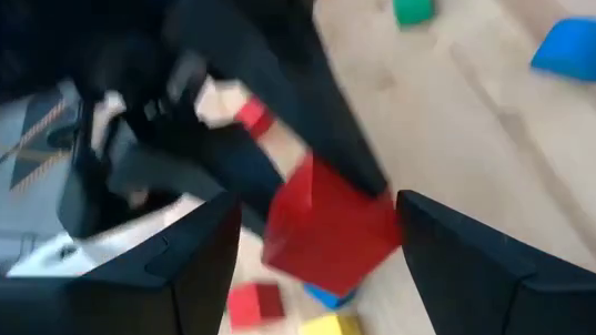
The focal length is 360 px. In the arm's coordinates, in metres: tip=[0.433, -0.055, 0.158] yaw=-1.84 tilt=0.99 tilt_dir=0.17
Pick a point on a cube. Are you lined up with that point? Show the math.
Cube: pixel (331, 225)
Spot straight below the gripper: (322, 209)
Gap right in the image ≈ 0.007 m
Gap up in the image ≈ -0.009 m
Image right, in the arm's axes = (cos(yaw), sin(yaw)) = (cos(-1.84), sin(-1.84)) = (-0.266, -0.964)
Image up, in the arm's axes = (-sin(yaw), cos(yaw)) = (0.964, -0.266)
Move = gap right * image right + gap up * image up = 0.007 * (-0.266, -0.964) + (-0.009) * (0.964, -0.266) = (-0.011, -0.004) m
Target = tip + move = (0.433, -0.055) + (-0.011, -0.004) = (0.422, -0.059) m
Distance to move = sqrt((-0.011)^2 + (-0.004)^2) = 0.012 m
Lined up (within 0.02 m)? 0.012 < 0.02, so yes
